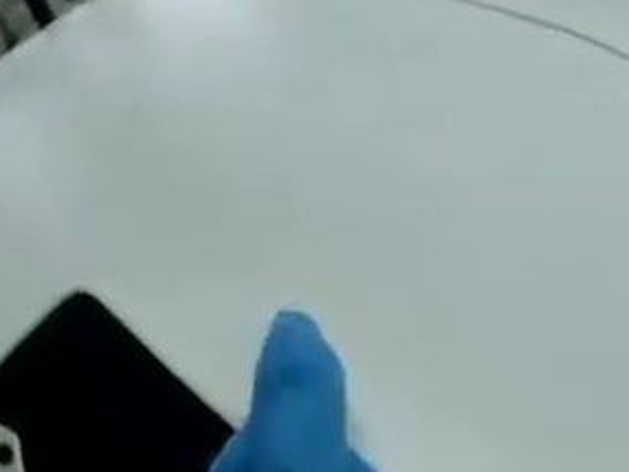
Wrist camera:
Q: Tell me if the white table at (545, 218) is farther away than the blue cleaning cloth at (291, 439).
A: Yes.
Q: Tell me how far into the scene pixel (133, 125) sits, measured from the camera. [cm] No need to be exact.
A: Roughly 29 cm.
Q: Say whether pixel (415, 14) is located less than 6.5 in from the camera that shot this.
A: No.
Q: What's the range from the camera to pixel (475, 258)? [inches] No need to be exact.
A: Roughly 7 in.
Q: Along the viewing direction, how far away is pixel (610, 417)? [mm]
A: Roughly 130 mm.
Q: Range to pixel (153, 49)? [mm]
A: Roughly 371 mm.
